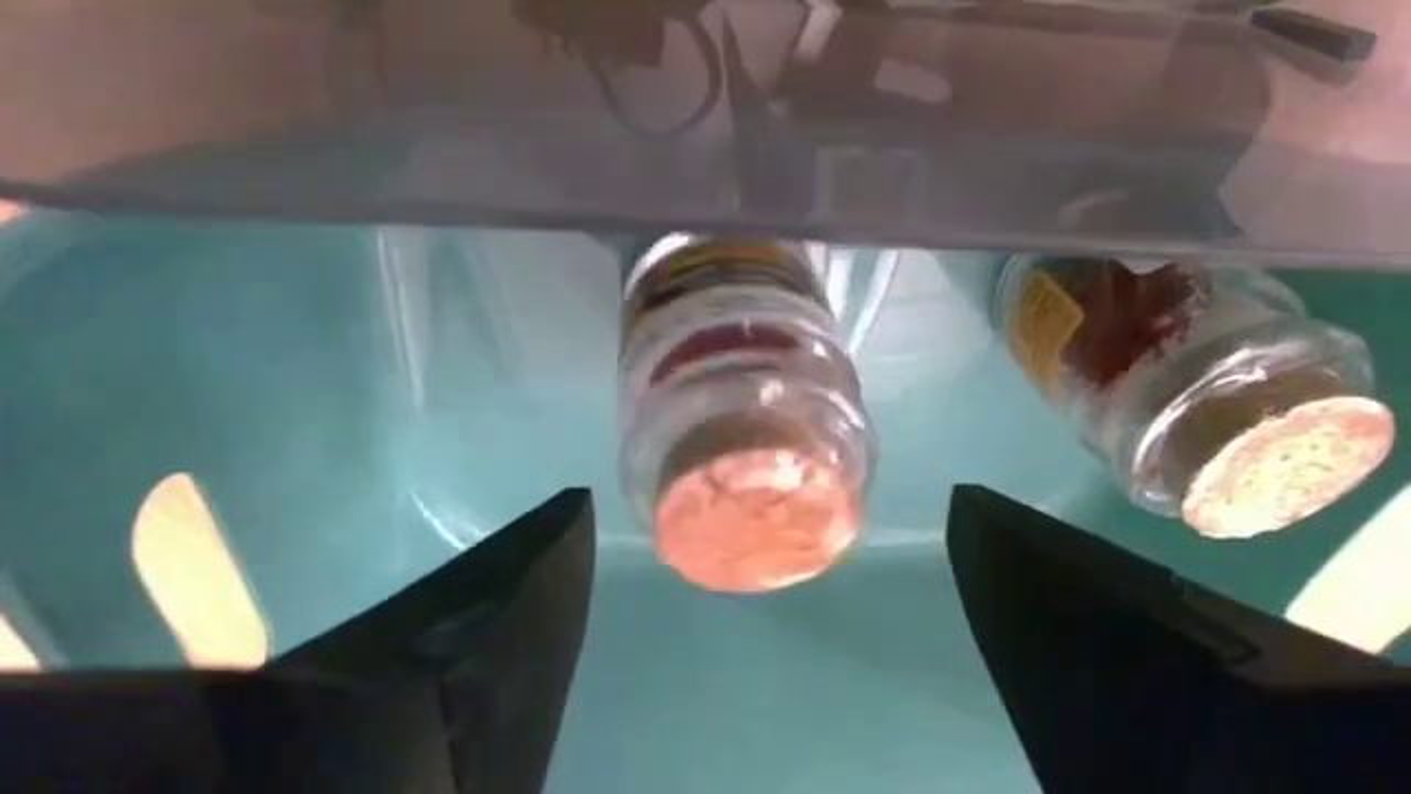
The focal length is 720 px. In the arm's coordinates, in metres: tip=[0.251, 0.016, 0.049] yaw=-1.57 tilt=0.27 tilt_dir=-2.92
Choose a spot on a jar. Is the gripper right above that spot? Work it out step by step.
Jar: pixel (746, 433)
Spot straight below the gripper: (775, 519)
Gap right in the picture ≈ -0.007 m
Gap up in the picture ≈ 0.023 m
Picture right, in the arm's axes = (cos(yaw), sin(yaw)) = (cos(-1.57), sin(-1.57)) = (0.001, -1.000)
Picture up, in the arm's axes = (-sin(yaw), cos(yaw)) = (1.000, 0.001)
Move = gap right × picture right + gap up × picture up = -0.007 × (0.001, -1.000) + 0.023 × (1.000, 0.001) = (0.023, 0.007) m
New position = tip + move = (0.251, 0.016) + (0.023, 0.007) = (0.274, 0.023) m
Length of the move = √(0.023² + 0.007²) = 0.024 m
Lined up (within 0.02 m)? 0.024 ≥ 0.02, so no
